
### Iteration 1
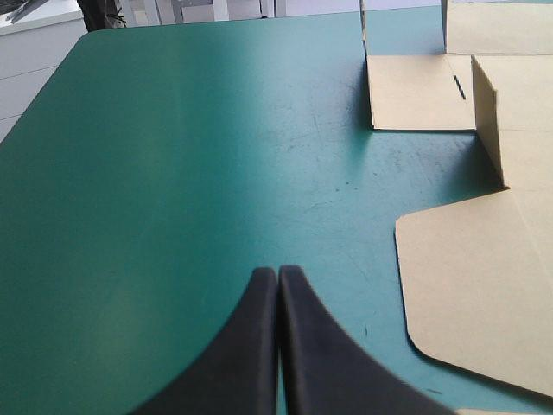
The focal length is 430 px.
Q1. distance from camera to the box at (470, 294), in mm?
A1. 298

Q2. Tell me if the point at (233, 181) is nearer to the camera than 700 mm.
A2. Yes.

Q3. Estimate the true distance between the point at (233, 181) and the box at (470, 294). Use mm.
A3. 219

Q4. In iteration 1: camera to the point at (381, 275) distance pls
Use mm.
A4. 314

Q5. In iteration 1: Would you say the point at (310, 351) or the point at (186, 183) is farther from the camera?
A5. point at (186, 183)


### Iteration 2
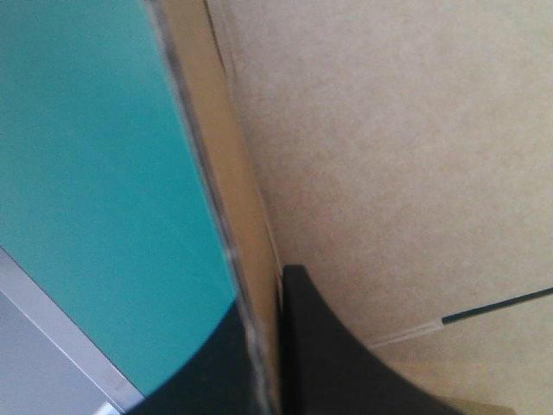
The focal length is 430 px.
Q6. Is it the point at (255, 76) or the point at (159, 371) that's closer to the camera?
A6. point at (255, 76)

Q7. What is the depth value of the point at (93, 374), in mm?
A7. 446

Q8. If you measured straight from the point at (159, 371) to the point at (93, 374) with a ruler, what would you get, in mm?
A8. 97

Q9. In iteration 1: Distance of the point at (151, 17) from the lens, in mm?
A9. 2454

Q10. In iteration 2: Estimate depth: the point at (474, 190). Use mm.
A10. 206

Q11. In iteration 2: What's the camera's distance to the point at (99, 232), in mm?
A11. 362

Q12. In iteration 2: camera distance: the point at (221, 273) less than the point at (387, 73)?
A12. No.

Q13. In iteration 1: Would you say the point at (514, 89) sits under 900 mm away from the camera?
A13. Yes.

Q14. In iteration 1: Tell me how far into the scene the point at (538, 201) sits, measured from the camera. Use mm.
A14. 362

